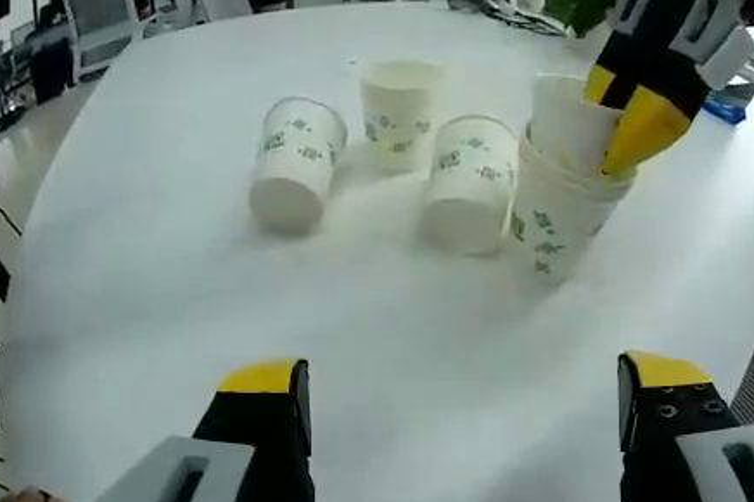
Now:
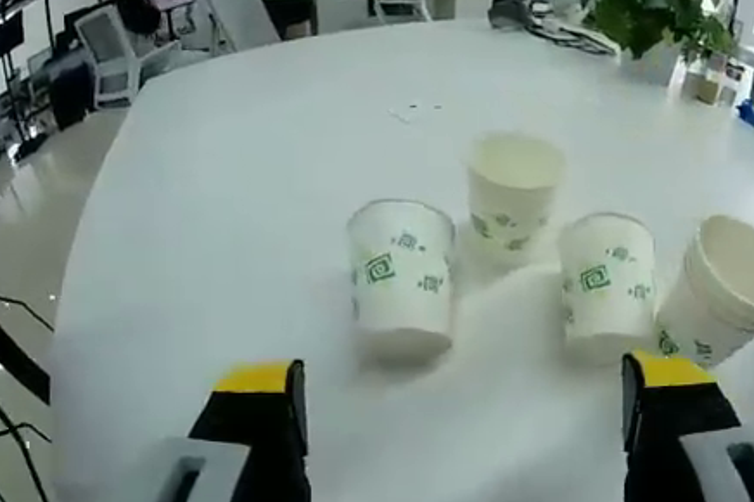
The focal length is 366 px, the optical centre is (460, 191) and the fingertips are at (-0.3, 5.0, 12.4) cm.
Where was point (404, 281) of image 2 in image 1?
[289, 149]
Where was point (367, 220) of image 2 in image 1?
[275, 114]
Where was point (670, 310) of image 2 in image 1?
[521, 195]
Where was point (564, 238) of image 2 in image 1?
[436, 138]
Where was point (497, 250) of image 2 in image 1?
[382, 153]
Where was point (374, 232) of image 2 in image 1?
[277, 121]
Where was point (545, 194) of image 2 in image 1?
[419, 97]
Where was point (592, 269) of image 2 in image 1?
[448, 154]
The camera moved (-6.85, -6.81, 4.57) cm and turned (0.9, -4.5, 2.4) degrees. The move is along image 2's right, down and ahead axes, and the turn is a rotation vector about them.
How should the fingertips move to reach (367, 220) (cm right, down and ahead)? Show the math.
Match in image 1: (275, 114)
Lens distortion: too large to triangulate
Depth ~ 21.3 cm
Right of the camera ~ -5.6 cm
Down from the camera ~ 1.7 cm
From the fingertips = (right, down, depth) - fingertips = (-5.6, 1.7, 21.3) - (-0.3, 5.0, 12.4) = (-5.3, -3.3, 8.9) cm
Would closing now pinch that exact spot? no
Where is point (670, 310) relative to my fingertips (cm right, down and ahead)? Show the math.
Match in image 1: (521, 195)
Lens distortion: too large to triangulate
Depth ~ 17.8 cm
Right of the camera ~ 12.1 cm
Down from the camera ~ 6.9 cm
From the fingertips = (right, down, depth) - fingertips = (12.1, 6.9, 17.8) - (-0.3, 5.0, 12.4) = (12.4, 1.9, 5.4) cm
Would closing now pinch that exact spot? no
